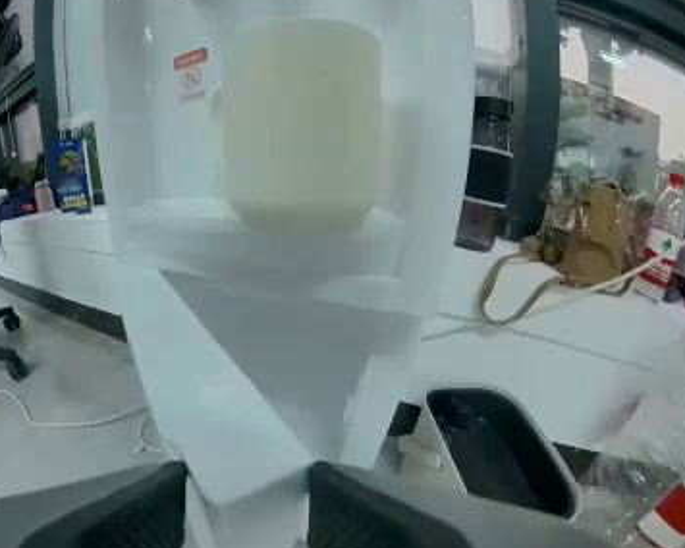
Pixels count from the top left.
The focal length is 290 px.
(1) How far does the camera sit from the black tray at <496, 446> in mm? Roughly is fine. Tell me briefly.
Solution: Approximately 440 mm.
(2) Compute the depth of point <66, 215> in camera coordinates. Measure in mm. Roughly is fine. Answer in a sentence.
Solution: It's about 690 mm away.
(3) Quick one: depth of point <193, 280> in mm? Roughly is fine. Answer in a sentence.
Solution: The camera is 224 mm from point <193, 280>.
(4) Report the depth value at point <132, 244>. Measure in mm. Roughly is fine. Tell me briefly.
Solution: Depth: 224 mm.
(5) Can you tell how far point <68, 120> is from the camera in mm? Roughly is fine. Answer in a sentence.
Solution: I'd estimate 874 mm.
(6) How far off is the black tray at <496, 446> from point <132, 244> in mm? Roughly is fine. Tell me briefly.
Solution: Roughly 596 mm in a straight line.
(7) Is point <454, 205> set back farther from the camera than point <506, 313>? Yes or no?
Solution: No
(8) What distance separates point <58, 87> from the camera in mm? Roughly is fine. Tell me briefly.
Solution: About 806 mm from the camera.
